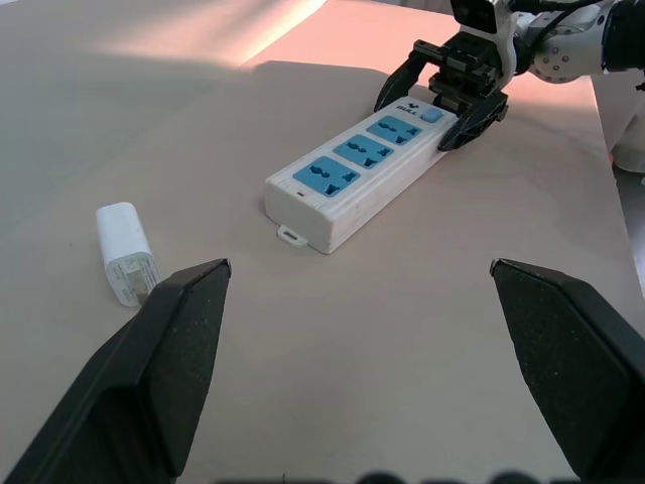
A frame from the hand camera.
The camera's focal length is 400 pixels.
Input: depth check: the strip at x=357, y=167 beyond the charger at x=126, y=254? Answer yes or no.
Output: yes
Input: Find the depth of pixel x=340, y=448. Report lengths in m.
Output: ~0.168 meters
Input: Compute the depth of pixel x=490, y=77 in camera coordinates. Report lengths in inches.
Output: ~12.9 inches
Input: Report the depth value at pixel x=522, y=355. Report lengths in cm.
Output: ~8.7 centimeters
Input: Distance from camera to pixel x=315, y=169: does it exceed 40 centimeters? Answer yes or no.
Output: no
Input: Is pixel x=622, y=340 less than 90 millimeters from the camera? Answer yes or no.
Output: yes
